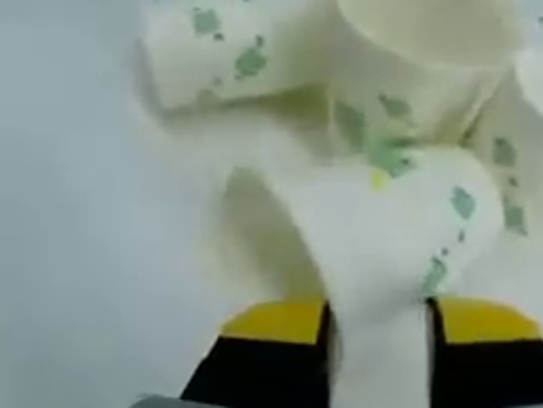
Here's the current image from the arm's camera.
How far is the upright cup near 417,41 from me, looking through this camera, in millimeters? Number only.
147
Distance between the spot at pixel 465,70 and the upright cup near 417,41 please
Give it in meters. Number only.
0.022
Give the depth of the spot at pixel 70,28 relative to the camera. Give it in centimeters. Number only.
25.0
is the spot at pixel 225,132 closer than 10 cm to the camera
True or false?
false
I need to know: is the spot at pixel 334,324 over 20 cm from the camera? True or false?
false
